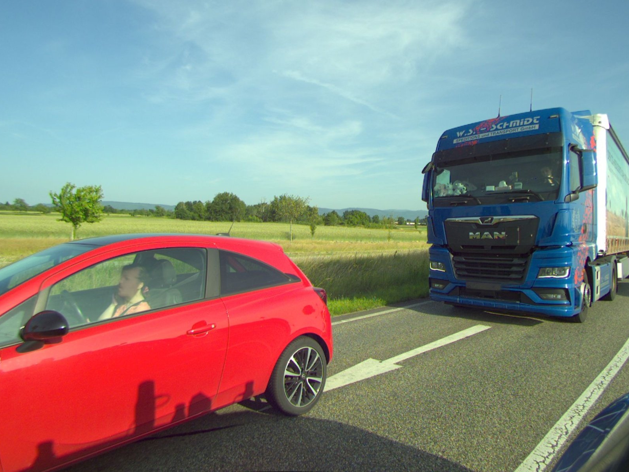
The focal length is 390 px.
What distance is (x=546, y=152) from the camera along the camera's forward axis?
683 centimetres

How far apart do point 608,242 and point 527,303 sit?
324 centimetres

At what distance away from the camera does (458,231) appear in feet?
24.8

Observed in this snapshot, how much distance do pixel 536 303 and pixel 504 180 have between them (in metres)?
2.82

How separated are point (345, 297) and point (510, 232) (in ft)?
13.8

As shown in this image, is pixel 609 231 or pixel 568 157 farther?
pixel 609 231

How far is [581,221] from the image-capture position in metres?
6.89

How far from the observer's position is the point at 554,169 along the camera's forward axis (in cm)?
777

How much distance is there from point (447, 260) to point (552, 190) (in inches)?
81.6

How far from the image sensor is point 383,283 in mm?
12101

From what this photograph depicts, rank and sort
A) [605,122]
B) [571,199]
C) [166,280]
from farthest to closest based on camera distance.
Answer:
[605,122], [571,199], [166,280]

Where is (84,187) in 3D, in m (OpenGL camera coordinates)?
(-14.59, 2.94, -23.71)

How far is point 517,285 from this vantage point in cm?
693

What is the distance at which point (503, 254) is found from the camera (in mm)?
7088

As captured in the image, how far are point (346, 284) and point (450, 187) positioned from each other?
4.56m

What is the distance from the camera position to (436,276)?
788 cm

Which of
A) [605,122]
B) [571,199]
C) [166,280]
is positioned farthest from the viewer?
[605,122]

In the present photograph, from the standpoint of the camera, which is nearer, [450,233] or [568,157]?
[568,157]

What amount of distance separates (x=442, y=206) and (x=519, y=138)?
67.0 inches

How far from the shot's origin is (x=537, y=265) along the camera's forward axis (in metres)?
6.71

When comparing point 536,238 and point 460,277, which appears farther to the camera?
point 460,277

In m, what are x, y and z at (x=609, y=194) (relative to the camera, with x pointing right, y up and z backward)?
(6.09, 0.84, -8.55)

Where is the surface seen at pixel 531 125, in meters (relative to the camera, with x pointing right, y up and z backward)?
(3.74, 1.84, -7.03)
